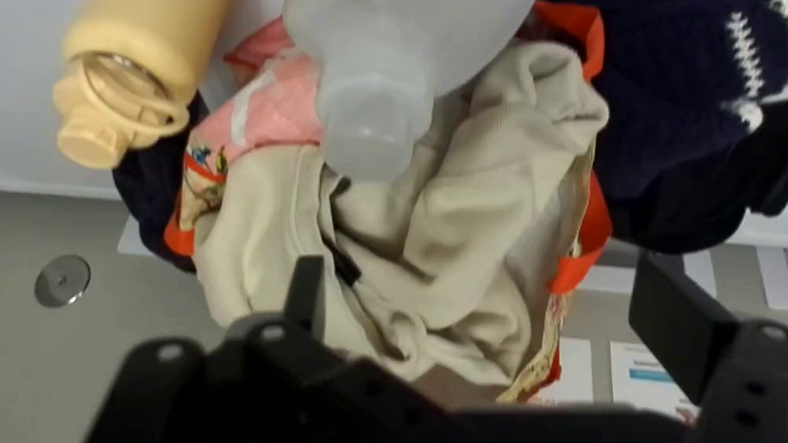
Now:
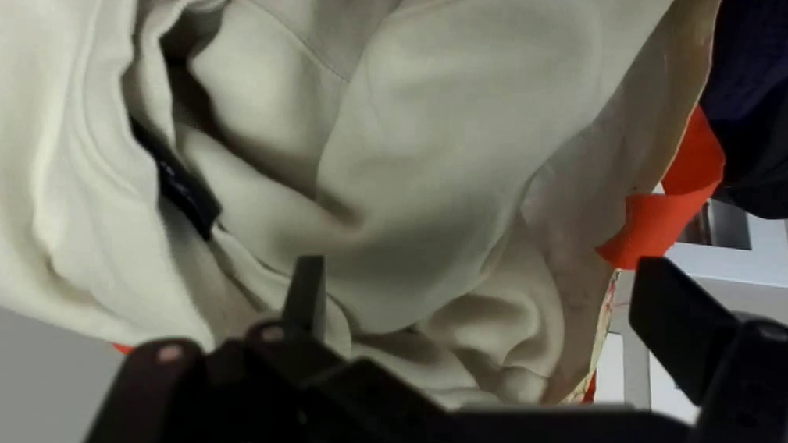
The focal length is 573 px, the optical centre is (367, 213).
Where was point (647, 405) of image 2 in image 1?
[611, 391]
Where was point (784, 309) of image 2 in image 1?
hidden
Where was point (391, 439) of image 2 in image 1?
on the gripper
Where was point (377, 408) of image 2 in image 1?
on the gripper
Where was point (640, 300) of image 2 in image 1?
on the gripper
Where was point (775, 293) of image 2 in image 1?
hidden
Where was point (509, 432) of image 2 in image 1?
on the gripper
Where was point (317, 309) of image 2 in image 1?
on the gripper
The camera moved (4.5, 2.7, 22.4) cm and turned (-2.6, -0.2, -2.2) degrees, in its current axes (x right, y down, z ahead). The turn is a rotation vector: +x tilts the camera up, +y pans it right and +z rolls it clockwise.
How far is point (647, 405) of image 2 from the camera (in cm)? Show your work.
Match in image 1: (611, 391)
Lens distortion: small
Corrected for the turn = (611, 391) rotated by (2.6, 0.2, 2.2) degrees = (604, 372)
Shift in x = 604 - 647 = -43 px
Pixels from centre = 604 - 367 = 237 px
Depth = (focal length * move right - pixels from centre * move ahead) / shift = (573 * 4.5 - 237 * 22.4) / (-43) = (2578.5 - 5308.8) / (-43) = -2730.3 / (-43) = 63.5 cm
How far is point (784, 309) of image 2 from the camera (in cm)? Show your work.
Match in image 1: hidden, so can't triangulate
Depth by eye ≈ 65.6 cm
